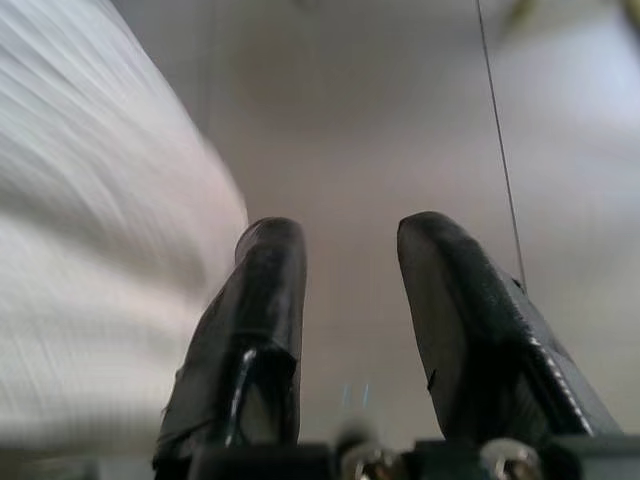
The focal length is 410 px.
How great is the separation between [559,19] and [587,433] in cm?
107.1

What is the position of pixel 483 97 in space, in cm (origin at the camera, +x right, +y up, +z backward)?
(34.2, 28.8, -84.6)

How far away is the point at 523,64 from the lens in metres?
0.863

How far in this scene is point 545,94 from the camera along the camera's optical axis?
85.0 cm

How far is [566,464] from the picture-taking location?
65 mm

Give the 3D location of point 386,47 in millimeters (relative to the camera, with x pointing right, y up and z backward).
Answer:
(144, 412, -886)

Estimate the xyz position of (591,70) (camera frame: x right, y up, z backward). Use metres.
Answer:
(0.582, 0.353, -0.865)

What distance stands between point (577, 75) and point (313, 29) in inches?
22.94

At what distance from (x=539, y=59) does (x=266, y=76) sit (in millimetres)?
595

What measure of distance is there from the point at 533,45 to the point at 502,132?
0.228 meters

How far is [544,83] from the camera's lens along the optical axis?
0.855m

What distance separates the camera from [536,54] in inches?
34.21

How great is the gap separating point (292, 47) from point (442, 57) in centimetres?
33.1

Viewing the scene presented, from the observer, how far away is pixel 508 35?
34.44 inches

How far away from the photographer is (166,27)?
98.9 centimetres

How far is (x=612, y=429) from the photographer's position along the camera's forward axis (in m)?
0.074

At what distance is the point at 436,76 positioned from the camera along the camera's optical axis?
864 mm

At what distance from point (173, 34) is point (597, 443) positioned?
1.126 m
